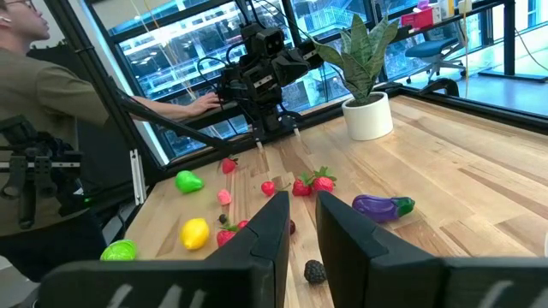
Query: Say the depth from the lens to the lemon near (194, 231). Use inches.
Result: 16.7 in
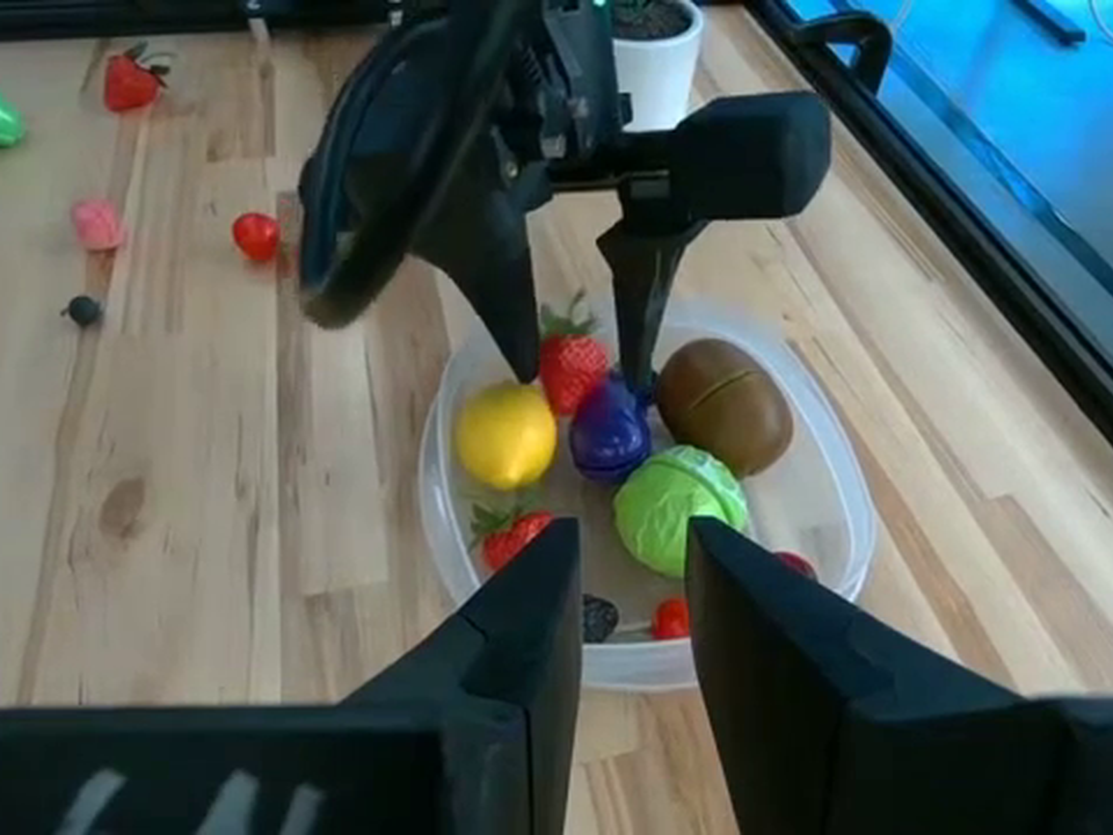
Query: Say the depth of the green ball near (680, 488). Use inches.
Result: 11.6 in
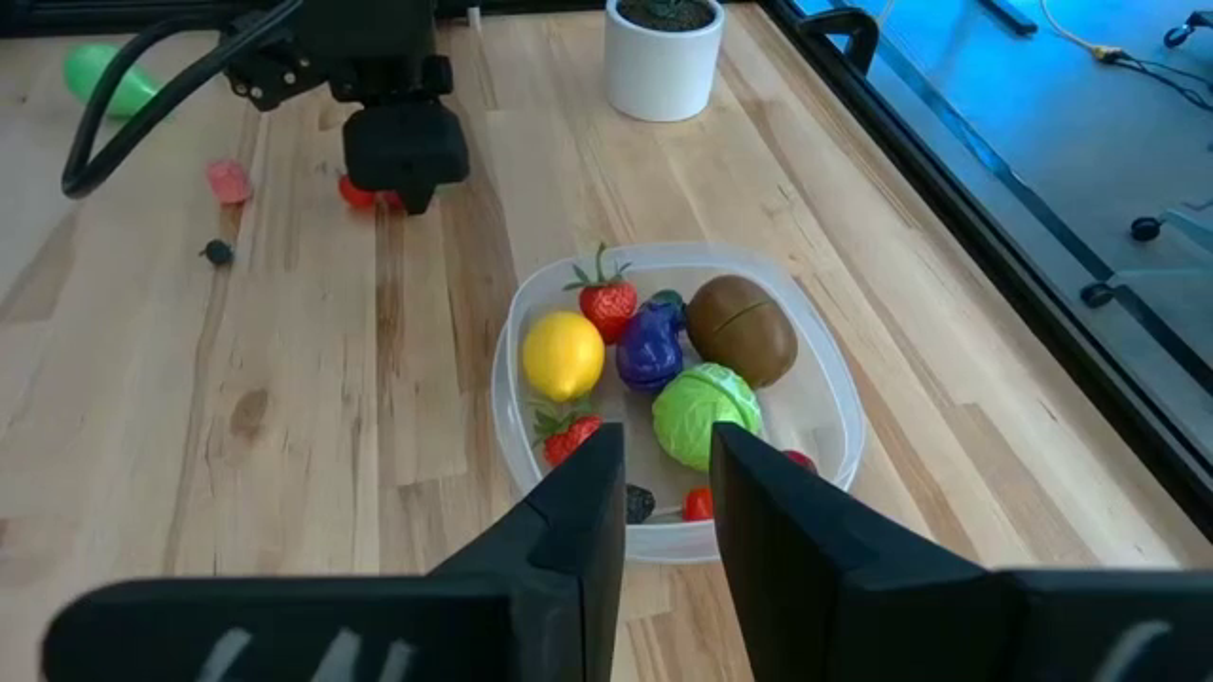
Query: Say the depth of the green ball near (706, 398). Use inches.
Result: 11.6 in
